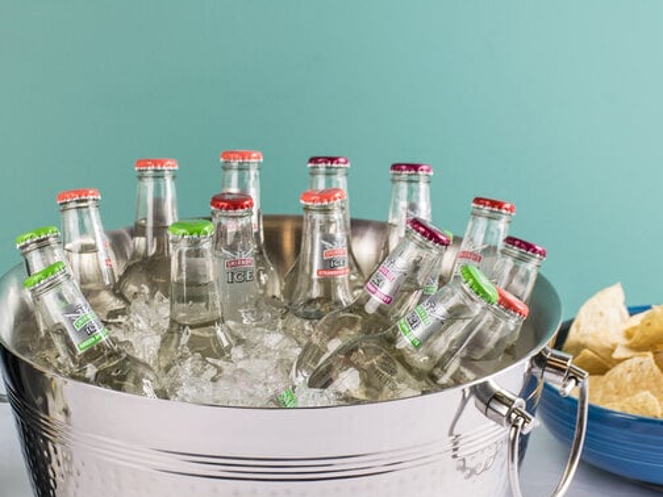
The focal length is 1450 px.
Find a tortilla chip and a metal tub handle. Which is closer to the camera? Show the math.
Tortilla chip: at (599, 324), depth ≈ 114.4 cm
Metal tub handle: at (525, 422), depth ≈ 83.8 cm
Depths: 83.8 < 114.4
Closer to the camera: metal tub handle
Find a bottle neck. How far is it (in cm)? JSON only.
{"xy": [322, 263], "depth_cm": 101.4}
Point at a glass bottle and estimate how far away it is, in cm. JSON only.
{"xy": [404, 345], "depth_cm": 93.1}
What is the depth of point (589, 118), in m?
1.323
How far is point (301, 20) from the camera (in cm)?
129.7
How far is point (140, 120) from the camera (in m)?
1.346
